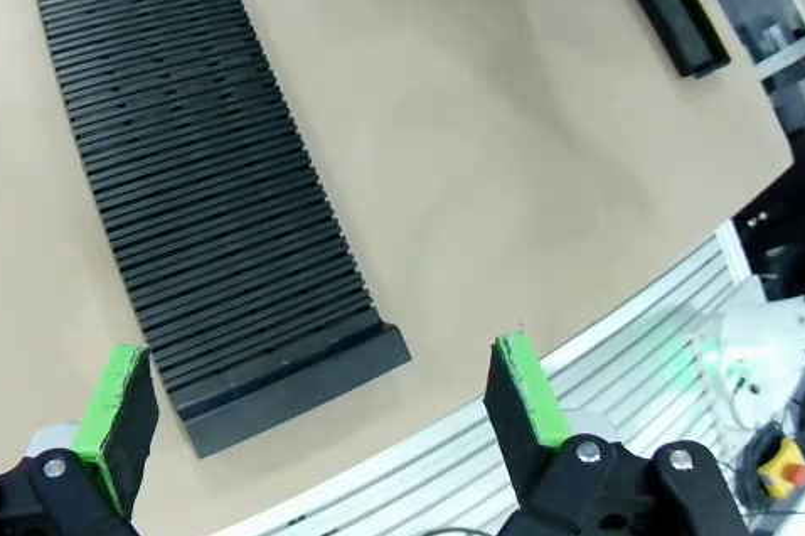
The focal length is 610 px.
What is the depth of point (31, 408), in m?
0.389
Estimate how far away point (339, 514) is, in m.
0.581
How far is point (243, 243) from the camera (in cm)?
46.6
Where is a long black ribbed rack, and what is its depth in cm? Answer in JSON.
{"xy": [263, 326], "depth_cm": 45.0}
